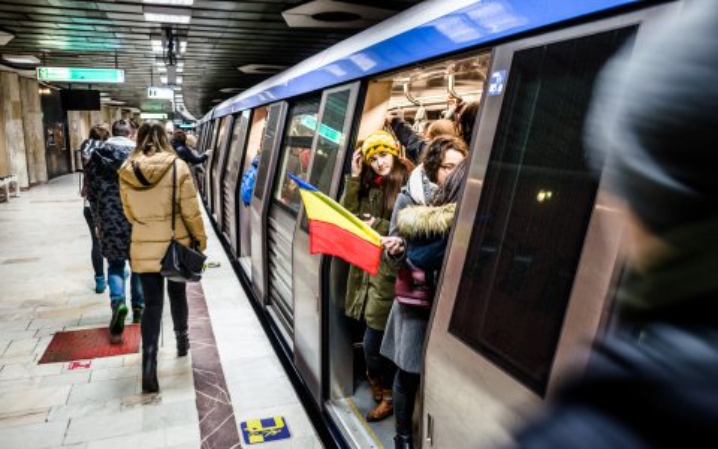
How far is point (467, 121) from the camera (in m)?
2.629
